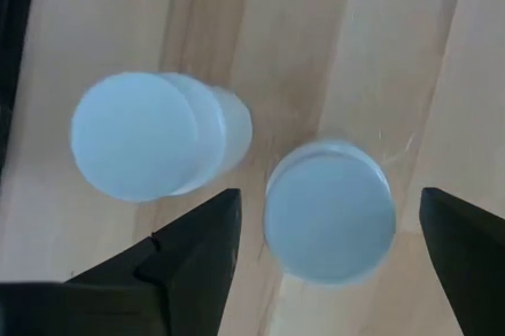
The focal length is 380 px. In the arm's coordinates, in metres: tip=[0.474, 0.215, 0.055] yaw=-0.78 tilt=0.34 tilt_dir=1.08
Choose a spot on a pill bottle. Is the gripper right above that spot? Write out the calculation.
Pill bottle: pixel (329, 212)
Spot straight below the gripper: (341, 207)
Gap right in the image ≈ -0.004 m
Gap up in the image ≈ 0.001 m
Image right, in the arm's axes = (cos(yaw), sin(yaw)) = (cos(-0.78), sin(-0.78)) = (0.711, -0.703)
Image up, in the arm's axes = (-sin(yaw), cos(yaw)) = (0.703, 0.711)
Move = gap right × image right + gap up × image up = -0.004 × (0.711, -0.703) + 0.001 × (0.703, 0.711) = (-0.002, 0.004) m
Goal = tip + move = (0.474, 0.215) + (-0.002, 0.004) = (0.472, 0.219) m
Distance to move = √((-0.002)² + 0.004²) = 0.004 m
Lined up (within 0.02 m)? 0.004 < 0.02, so yes
